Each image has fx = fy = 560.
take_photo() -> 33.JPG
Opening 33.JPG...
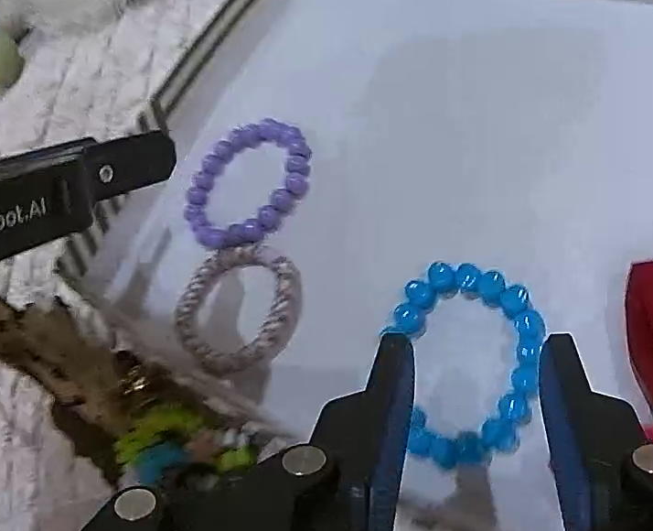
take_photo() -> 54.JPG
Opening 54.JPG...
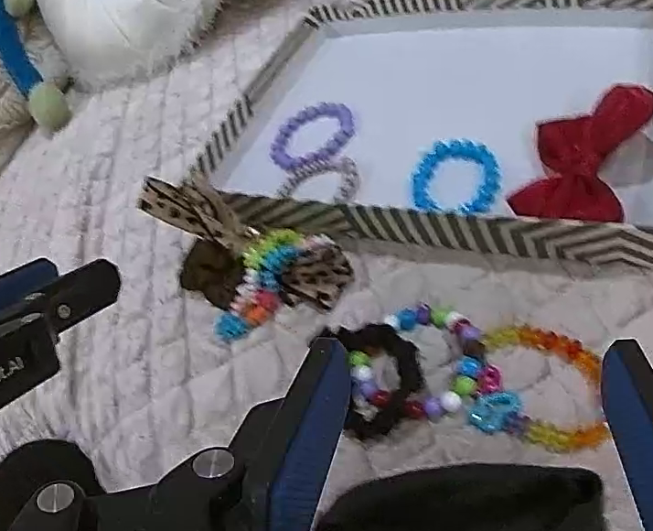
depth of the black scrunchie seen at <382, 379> About 283 mm
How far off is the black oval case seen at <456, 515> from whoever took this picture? About 188 mm
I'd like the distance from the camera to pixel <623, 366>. About 97 mm
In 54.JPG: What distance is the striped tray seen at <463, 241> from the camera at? About 297 mm
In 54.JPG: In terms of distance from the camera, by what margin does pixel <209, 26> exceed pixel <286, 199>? About 270 mm
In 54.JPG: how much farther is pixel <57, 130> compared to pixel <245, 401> About 390 mm
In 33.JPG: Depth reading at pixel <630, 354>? About 152 mm
